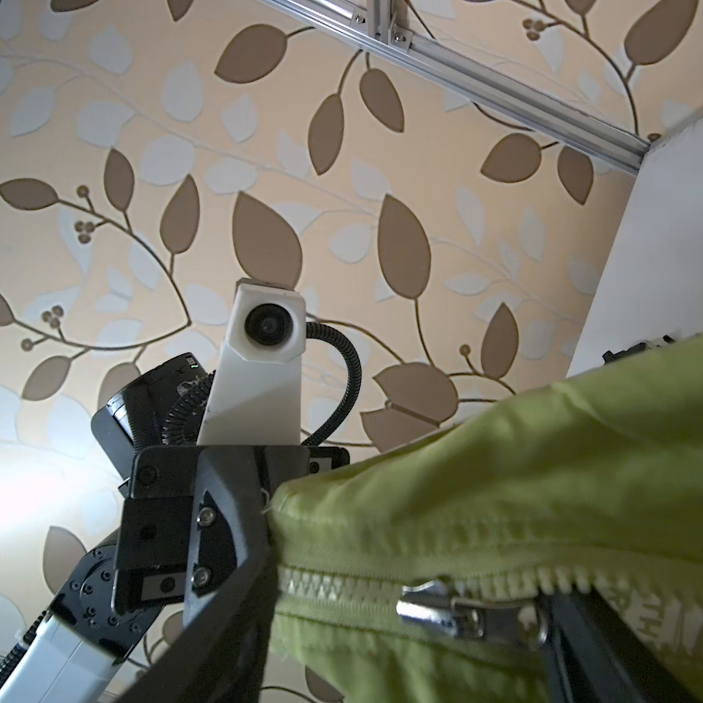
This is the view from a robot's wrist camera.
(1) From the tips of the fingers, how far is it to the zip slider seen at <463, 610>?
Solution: 17 mm
